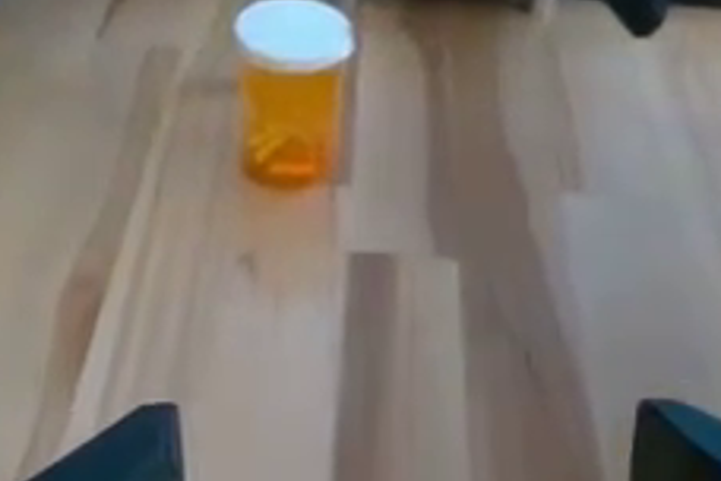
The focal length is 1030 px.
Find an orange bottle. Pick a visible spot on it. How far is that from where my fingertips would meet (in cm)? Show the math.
Where the fingertips would meet: at (428, 443), depth: about 10.9 cm
Orange bottle: at (295, 39), depth: about 39.3 cm
Ahead = object depth - fingertip depth = 39.3 - 10.9 = 28.4 cm
Right of the fingertips: about -2.3 cm
Down from the fingertips: about -10.6 cm
Total distance = sqrt(ahead^2 + right^2 + down^2) = sqrt(28.4^2 + (-2.3)^2 + (-10.6)^2) = 30.4 cm
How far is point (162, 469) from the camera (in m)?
0.091
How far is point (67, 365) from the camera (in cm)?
35.2
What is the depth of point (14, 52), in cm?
49.0
